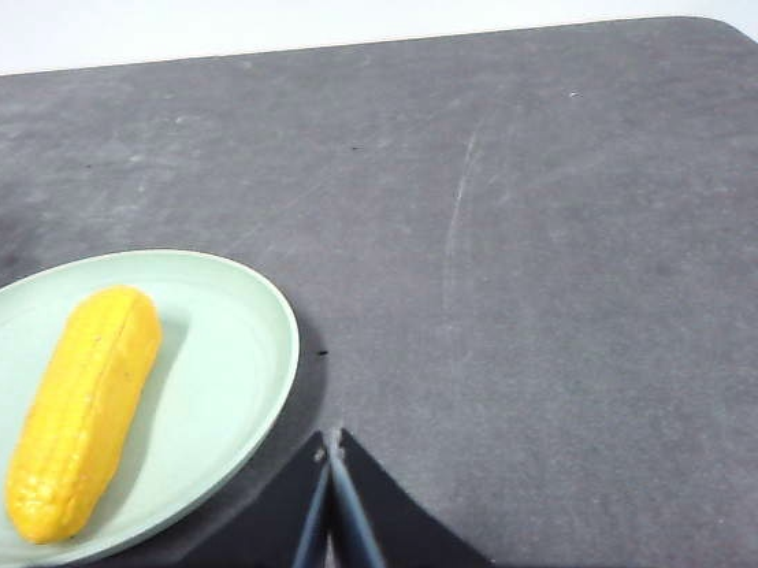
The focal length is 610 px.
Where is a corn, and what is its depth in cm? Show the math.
Pixel: (66, 457)
Edge pixels: (36, 398), (126, 430)
Apparent size = sqrt((126 - 36)^2 + (430 - 398)^2) = 96 px
True size: about 3.8 cm
Distance = focal length * true size / apparent size = 610 * 3.8 / 96 = 24.1 cm
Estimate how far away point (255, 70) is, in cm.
68.7
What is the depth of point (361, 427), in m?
0.28
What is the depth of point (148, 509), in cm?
25.0
